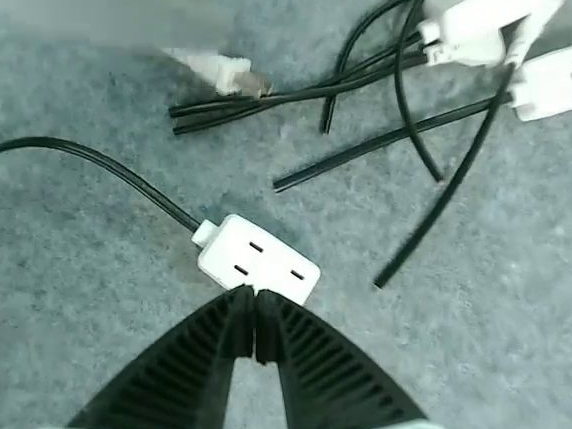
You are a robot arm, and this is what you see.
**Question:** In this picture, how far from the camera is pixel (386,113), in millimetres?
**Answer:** Close to 225 millimetres.

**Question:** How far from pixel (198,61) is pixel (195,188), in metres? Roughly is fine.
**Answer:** Around 0.06 metres, point to point.

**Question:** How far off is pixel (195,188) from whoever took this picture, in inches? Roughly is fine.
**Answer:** It's about 8 inches away.

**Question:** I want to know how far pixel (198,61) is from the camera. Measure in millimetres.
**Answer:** About 213 millimetres.

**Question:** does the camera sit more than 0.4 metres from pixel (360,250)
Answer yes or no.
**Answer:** No

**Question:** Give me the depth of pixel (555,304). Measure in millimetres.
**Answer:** Roughly 228 millimetres from the viewpoint.

